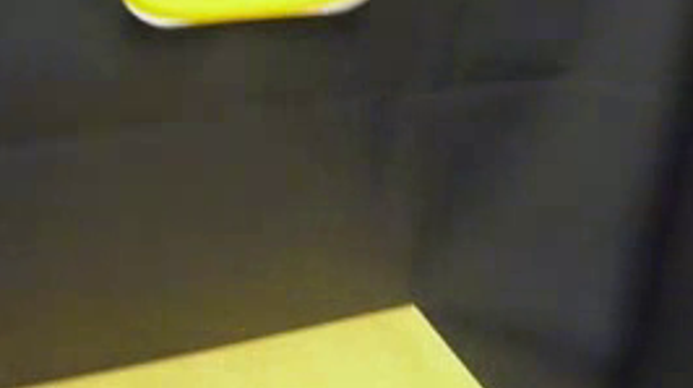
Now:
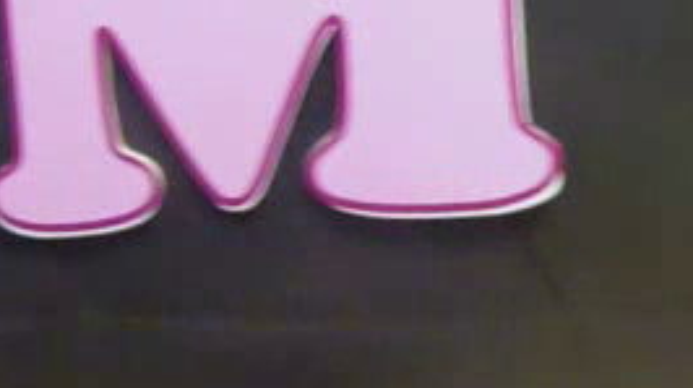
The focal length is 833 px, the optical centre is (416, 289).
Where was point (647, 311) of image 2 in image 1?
[12, 148]
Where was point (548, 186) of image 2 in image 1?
out of view
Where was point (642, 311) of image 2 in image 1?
[5, 149]
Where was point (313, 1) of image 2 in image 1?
out of view
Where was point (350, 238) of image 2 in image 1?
out of view
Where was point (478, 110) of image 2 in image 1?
out of view
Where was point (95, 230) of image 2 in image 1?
out of view
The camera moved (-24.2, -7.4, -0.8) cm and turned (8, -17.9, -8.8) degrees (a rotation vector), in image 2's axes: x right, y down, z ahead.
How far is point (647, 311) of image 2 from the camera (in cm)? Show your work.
Same point in image 1: (12, 148)
Lens distortion: too large to triangulate
Depth ≈ 55.7 cm
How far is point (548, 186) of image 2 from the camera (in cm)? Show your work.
Same point in image 1: out of view, so can't triangulate
Depth ≈ 50.1 cm
